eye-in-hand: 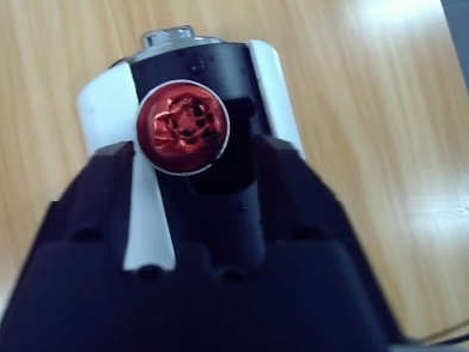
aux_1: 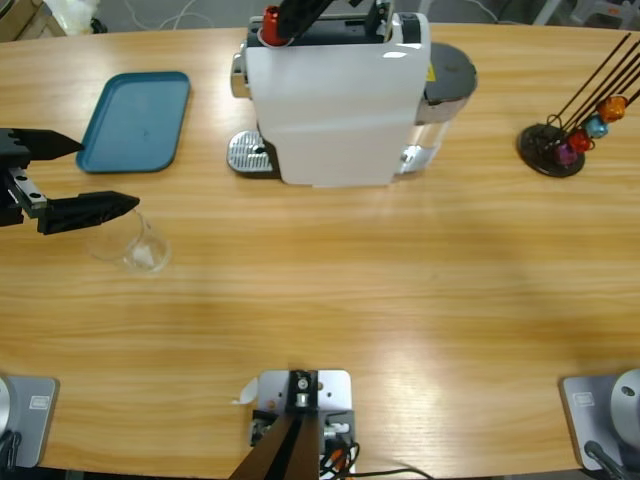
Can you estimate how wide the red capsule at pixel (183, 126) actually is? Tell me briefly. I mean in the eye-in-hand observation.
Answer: The true width of the red capsule at pixel (183, 126) is 3.2 cm.
